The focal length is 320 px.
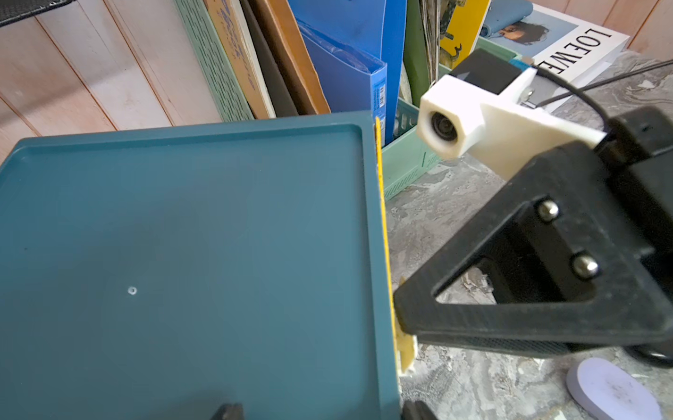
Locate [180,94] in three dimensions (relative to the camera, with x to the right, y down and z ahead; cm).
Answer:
(-21.5, -14.6, 43.7)

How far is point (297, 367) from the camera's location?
0.101m

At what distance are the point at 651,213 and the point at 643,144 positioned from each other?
0.81 inches

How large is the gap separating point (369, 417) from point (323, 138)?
0.371 ft

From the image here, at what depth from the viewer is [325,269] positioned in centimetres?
11.9

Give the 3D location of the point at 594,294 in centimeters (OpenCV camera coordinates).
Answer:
(8.2, 2.6, 10.4)

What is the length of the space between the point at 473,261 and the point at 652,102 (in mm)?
562

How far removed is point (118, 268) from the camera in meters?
0.126

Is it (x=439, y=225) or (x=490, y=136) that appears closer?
(x=490, y=136)

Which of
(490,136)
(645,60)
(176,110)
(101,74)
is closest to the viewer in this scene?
(490,136)

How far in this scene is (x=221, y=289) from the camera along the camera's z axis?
4.64 inches

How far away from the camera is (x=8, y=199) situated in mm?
152

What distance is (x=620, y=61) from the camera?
0.546 metres

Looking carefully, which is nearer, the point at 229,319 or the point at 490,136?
the point at 229,319

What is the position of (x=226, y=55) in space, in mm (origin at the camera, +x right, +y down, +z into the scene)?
(-111, -143, 322)

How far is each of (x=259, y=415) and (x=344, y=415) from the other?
26 millimetres

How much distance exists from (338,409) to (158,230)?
101 millimetres

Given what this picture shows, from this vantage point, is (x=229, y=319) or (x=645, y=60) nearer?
(x=229, y=319)

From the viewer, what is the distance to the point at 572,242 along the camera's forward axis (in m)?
0.111

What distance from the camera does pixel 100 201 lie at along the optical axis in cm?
14.7

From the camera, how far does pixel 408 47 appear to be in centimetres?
38.3

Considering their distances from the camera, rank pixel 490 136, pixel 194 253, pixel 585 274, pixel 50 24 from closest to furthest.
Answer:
1. pixel 585 274
2. pixel 194 253
3. pixel 490 136
4. pixel 50 24

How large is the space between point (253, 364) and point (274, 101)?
0.789ft
